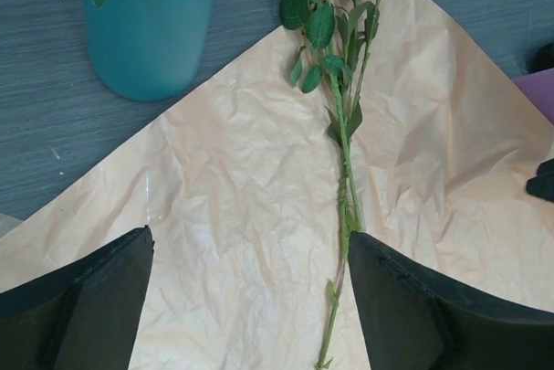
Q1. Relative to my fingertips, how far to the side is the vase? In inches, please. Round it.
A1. left by 3 inches

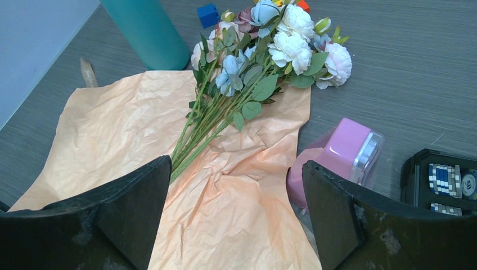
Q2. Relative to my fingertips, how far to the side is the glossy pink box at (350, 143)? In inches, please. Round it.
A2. right by 4 inches

